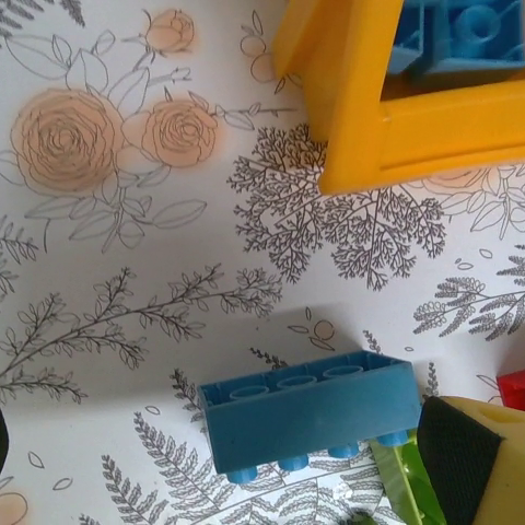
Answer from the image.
**Would the green lego @ (404, 476) remain out of reach after the fingertips travel 140mm straight toward it?**
No.

**Please state how far the half-cropped blue lego @ (469, 35) has to travel left/right, up/down and forward/back, in directions relative to the camera, to get to the green lego @ (404, 476). In mm, please. Count right and down and forward as positive.**
-26, 143, -9

